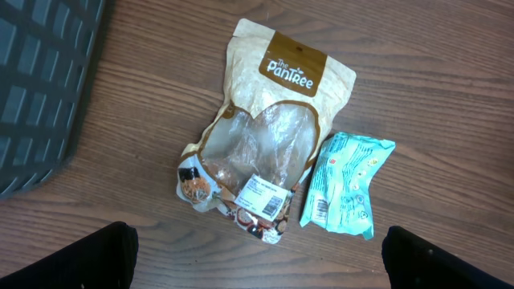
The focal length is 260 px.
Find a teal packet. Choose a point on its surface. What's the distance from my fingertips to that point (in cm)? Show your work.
Where the fingertips would meet: at (255, 237), depth ≈ 9.5 cm
Teal packet: at (354, 155), depth ≈ 28.5 cm
Forward = object depth - fingertip depth = 28.5 - 9.5 = 19.0 cm
Right of the fingertips ≈ 10.7 cm
Down from the fingertips ≈ -2.3 cm
Total distance = sqrt(forward^2 + right^2 + down^2) = sqrt(19.0^2 + 10.7^2 + (-2.3)^2) = 21.9 cm
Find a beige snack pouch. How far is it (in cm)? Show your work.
Location: (287, 85)
Opposite edges: (222, 213), (301, 44)
Apparent size = sqrt((301 - 222)^2 + (213 - 44)^2) = 187 px
True size ≈ 21.1 cm
Depth = focal length * true size / apparent size = 260 * 21.1 / 187 = 29.3 cm
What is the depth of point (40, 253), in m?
0.29
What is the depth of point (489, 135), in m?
0.34
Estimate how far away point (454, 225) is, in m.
0.33
